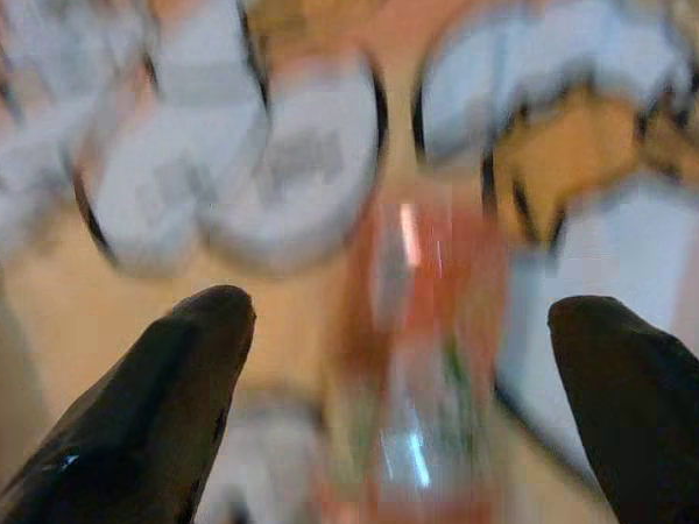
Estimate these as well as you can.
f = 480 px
> How far is the bottle near column 423, row 377 from me, looking through this camera?
About 5.4 in.
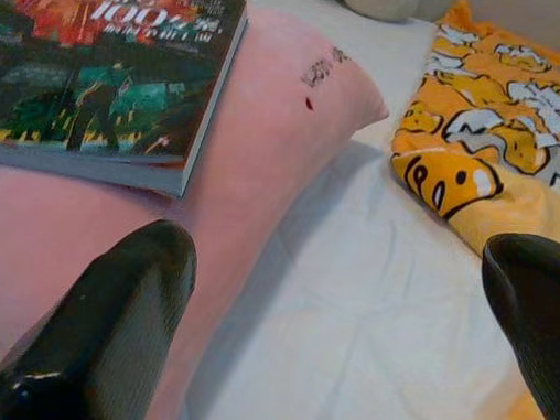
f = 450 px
> How far is the yellow blanket near column 526, row 163 from me, looking through this camera?
About 20.6 in.
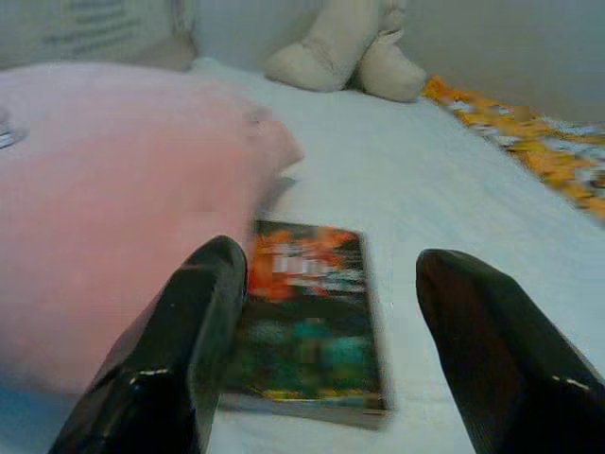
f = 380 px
> How far is point column 326, row 393 from me, looking through this camera?
About 8.7 in.
